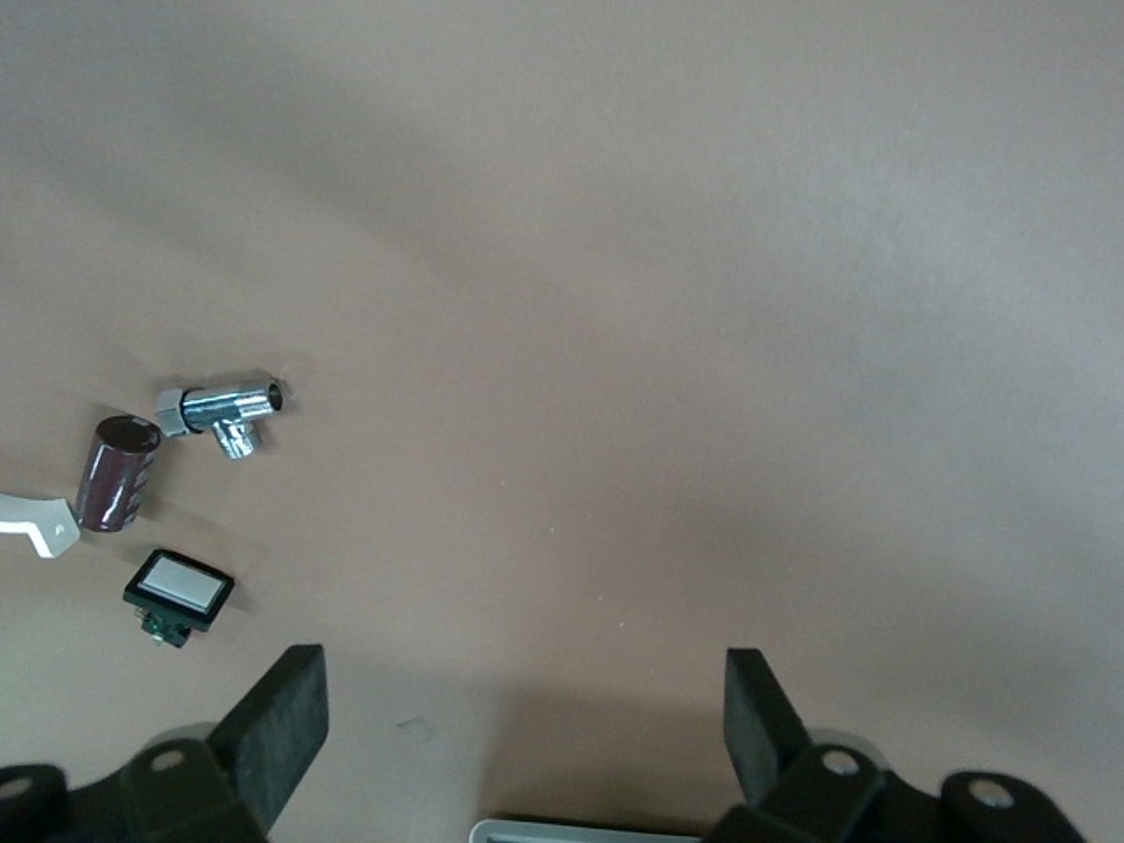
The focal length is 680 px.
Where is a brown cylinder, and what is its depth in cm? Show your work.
Position in the image: (127, 439)
Edge pixels: (96, 532), (133, 416)
Apparent size = √((133 - 96)² + (532 - 416)²) = 122 px
True size ≈ 6.8 cm
Depth = focal length · true size / apparent size = 680 · 6.8 / 122 = 37.9 cm
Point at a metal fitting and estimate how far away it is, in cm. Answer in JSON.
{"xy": [223, 411], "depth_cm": 34.1}
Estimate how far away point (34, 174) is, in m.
0.305
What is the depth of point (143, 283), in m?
0.329
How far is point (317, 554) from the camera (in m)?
0.408
